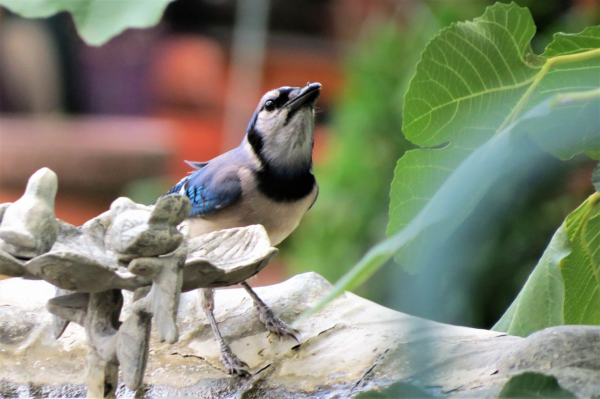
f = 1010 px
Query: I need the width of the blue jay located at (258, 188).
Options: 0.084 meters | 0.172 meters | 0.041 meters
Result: 0.084 meters
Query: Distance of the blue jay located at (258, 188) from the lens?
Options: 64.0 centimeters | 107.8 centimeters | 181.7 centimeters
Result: 64.0 centimeters
